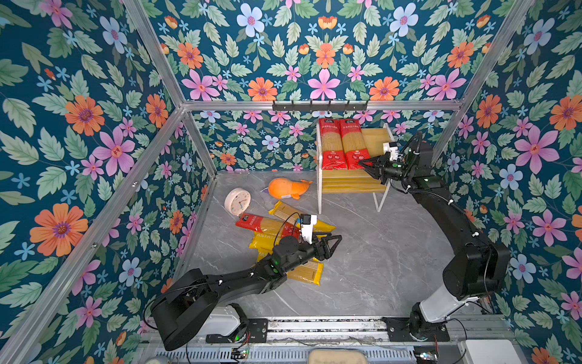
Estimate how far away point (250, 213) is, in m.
1.07
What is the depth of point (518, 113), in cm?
71.4
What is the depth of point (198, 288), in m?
0.48
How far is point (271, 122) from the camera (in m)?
1.03
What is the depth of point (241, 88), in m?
0.91
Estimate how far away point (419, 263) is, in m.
0.91
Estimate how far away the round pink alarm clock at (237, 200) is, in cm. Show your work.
Endpoints: (231, 213), (243, 188)
Physical size ≈ 12.5 cm
Size in pixels = √((243 − 231)² + (213 − 188)²) = 28 px
Focal length ≈ 220 px
Depth = focal length × physical size ÷ size in pixels = 220 × 12.5 ÷ 28 = 98.2 cm
